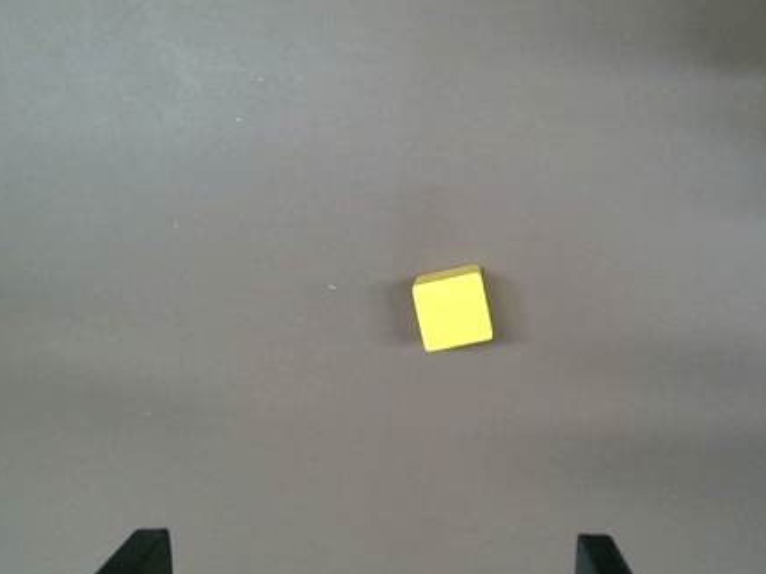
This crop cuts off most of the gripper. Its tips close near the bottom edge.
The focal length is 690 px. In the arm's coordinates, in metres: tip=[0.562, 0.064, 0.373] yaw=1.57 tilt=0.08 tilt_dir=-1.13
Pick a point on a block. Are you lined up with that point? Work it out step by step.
Block: at (452, 313)
Where the gripper would land: (437, 318)
Gap right in the picture ≈ 0.011 m
Gap up in the picture ≈ 0.003 m
Picture right, in the arm's axes = (cos(yaw), sin(yaw)) = (cos(1.57), sin(1.57)) = (0.001, 1.000)
Picture up, in the arm's axes = (-sin(yaw), cos(yaw)) = (-1.000, 0.001)
Move = gap right * picture right + gap up * picture up = 0.011 * (0.001, 1.000) + 0.003 * (-1.000, 0.001) = (-0.003, 0.011) m
Target = tip + move = (0.562, 0.064) + (-0.003, 0.011) = (0.559, 0.075) m
Length of the move = sqrt((-0.003)^2 + 0.011^2) = 0.011 m
Lined up (within 0.02 m)? 0.011 < 0.02, so yes
